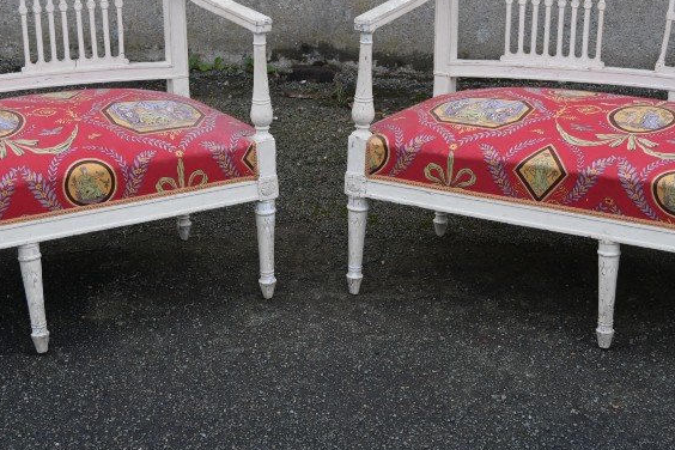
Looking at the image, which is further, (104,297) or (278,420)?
(104,297)

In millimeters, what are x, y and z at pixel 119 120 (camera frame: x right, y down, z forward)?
(-583, -280, 3475)

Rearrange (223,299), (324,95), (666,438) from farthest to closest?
(324,95)
(223,299)
(666,438)

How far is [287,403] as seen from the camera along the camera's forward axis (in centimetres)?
321

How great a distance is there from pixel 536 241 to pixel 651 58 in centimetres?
139

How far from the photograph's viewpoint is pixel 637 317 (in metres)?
3.65

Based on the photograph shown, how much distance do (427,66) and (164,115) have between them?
2.11m

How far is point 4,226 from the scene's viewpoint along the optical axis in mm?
3240

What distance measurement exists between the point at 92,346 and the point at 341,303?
712 millimetres

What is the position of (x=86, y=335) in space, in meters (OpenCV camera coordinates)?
(-0.68, 0.30, 3.55)

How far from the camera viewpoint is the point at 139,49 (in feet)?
18.3

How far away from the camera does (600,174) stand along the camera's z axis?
3267mm

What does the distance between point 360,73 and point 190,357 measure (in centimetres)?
89

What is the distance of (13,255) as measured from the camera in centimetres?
407

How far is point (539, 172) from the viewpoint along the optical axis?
3.34 m

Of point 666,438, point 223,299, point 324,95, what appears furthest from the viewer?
point 324,95

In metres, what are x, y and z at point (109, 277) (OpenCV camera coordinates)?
(-0.68, 0.15, 3.90)

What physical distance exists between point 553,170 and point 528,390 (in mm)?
554

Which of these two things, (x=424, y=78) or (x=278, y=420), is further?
(x=424, y=78)

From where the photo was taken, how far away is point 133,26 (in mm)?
5514

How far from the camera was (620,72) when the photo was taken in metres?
3.87

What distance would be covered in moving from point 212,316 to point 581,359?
1.01m

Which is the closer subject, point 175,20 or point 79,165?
point 79,165
